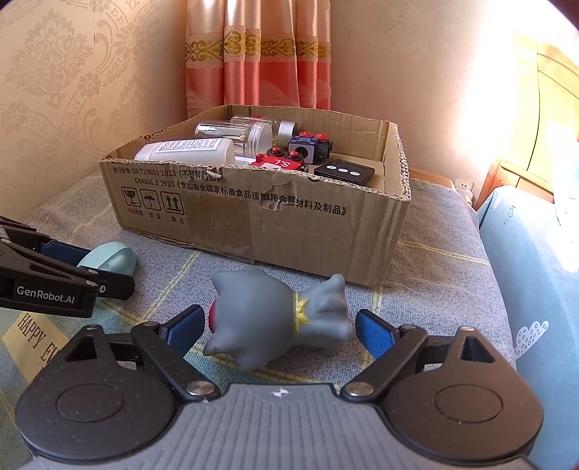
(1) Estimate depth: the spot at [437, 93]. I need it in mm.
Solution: About 762 mm from the camera.
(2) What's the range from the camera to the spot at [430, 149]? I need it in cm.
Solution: Looks like 91 cm.
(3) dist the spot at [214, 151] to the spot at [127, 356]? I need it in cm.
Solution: They're about 17 cm apart.
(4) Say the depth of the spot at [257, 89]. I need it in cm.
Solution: It's 52 cm away.
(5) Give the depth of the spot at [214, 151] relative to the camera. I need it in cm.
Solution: Depth: 20 cm.
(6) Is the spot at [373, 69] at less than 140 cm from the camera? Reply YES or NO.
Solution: YES
